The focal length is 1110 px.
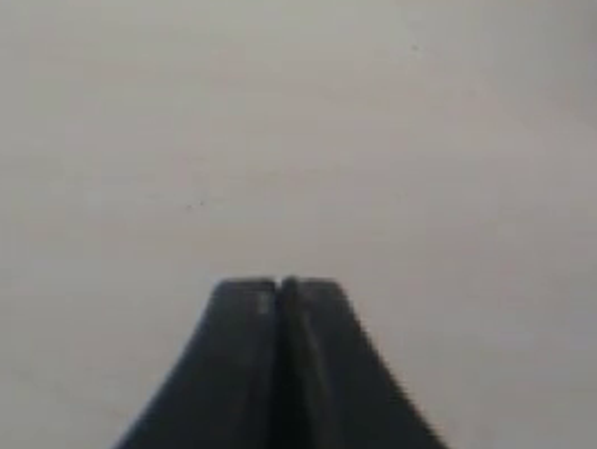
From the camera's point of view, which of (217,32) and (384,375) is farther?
(217,32)

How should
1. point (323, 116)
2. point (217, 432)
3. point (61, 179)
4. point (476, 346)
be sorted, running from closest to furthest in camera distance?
1. point (217, 432)
2. point (476, 346)
3. point (61, 179)
4. point (323, 116)

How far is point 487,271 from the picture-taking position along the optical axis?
378 millimetres

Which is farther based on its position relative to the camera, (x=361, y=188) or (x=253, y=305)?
(x=361, y=188)

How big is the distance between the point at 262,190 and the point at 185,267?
0.151ft

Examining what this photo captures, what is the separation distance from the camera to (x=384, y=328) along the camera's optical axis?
355 mm

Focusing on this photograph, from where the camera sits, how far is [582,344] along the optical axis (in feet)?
1.18

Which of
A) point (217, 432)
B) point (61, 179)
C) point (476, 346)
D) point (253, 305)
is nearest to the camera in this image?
point (217, 432)

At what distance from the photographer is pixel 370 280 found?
36.8 centimetres

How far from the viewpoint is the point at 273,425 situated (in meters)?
0.10

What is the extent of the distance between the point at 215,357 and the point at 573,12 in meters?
0.44

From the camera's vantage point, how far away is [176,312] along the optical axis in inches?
13.70

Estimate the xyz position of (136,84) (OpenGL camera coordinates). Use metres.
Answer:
(-0.063, 0.054, -0.426)

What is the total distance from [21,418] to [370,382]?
23.7 cm

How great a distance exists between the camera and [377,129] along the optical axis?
1.392 ft

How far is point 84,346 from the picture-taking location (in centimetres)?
33.5

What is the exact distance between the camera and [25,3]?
1.491 feet

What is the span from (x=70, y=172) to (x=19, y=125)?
3.2cm

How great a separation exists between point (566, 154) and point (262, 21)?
138 mm

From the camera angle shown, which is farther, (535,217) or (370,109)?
(370,109)

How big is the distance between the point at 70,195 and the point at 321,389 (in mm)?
296

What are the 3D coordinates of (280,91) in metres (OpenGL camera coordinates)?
(-0.007, 0.052, -0.434)

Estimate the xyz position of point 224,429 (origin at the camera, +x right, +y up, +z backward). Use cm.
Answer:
(-0.6, -1.5, -8.8)
